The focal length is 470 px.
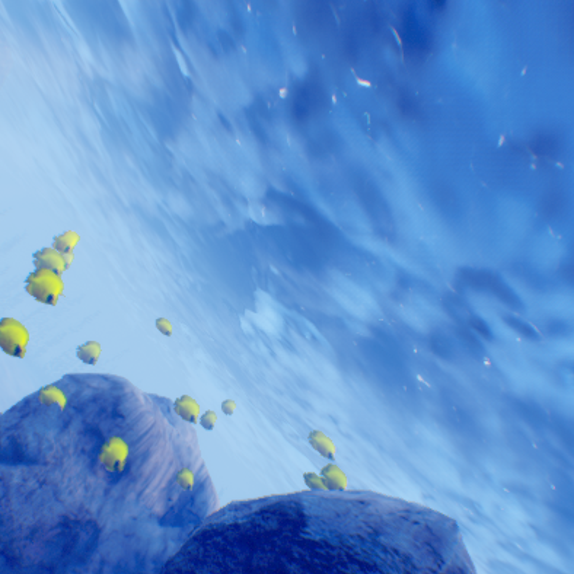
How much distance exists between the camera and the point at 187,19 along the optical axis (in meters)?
11.7

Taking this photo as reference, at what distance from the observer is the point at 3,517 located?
21.3 ft

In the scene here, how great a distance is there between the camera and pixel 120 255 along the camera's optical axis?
4092 cm

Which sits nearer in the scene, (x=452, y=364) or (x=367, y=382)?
(x=452, y=364)

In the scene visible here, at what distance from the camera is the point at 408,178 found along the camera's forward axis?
9376 millimetres

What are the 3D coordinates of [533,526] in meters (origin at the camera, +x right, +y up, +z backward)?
(6.86, -6.79, -13.50)

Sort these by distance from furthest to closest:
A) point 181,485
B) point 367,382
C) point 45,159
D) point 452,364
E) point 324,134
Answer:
1. point 45,159
2. point 367,382
3. point 452,364
4. point 324,134
5. point 181,485

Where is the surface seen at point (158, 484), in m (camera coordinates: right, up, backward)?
(-2.55, -3.90, -8.64)

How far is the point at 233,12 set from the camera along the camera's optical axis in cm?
1033

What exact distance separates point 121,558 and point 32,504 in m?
1.84

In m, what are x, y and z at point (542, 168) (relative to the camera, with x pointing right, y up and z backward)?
(3.58, 1.64, -7.34)

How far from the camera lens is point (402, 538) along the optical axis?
5536 mm

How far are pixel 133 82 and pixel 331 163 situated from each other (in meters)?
9.44

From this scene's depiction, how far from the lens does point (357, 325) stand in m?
14.4

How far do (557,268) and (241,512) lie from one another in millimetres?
6286

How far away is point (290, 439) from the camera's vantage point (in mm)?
31671

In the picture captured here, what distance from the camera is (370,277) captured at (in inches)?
485

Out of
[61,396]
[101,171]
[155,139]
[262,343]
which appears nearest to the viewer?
[61,396]

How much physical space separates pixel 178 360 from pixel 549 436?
4788 cm

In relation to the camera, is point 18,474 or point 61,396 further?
point 61,396

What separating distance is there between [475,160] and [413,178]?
1375mm

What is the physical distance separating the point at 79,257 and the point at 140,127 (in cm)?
6282

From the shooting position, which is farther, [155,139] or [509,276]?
[155,139]
